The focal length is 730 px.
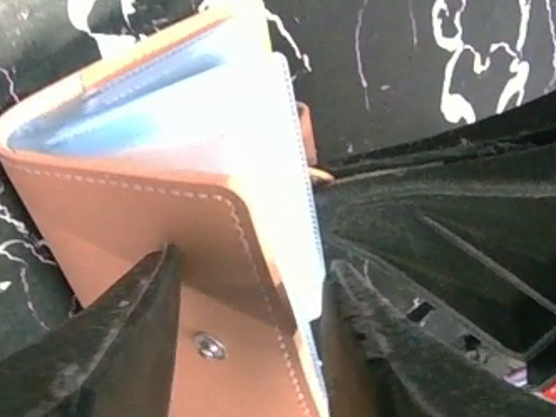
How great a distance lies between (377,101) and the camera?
0.880 feet

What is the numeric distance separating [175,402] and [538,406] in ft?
0.47

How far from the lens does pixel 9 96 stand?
168mm

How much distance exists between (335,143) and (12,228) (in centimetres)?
12.1

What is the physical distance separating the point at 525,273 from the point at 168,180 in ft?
0.35

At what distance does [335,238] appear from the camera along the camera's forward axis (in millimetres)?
215

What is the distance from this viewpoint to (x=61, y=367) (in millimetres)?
86

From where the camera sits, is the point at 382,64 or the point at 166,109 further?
the point at 382,64

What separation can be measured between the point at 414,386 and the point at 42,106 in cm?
12.1

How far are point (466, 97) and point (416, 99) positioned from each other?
0.04 m

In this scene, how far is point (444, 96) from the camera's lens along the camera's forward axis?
11.70 inches

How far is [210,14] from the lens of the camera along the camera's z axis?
0.20 meters

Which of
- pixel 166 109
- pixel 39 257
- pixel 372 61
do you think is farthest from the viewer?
pixel 372 61

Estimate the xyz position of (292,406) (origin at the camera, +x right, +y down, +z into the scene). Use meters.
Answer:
(0.003, 0.047, 0.176)

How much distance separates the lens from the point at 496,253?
0.20 m

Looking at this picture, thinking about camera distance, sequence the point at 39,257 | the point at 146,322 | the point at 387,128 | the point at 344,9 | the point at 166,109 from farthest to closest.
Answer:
the point at 387,128 → the point at 344,9 → the point at 39,257 → the point at 166,109 → the point at 146,322

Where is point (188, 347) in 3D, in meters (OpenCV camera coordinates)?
(-0.022, 0.034, 0.181)

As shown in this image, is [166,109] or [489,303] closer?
[166,109]

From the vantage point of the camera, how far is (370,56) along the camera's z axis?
254 mm

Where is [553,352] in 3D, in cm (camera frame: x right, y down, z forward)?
(7.5, 3.9, 20.0)

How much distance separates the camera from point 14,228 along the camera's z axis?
0.609ft

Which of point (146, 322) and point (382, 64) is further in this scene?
point (382, 64)
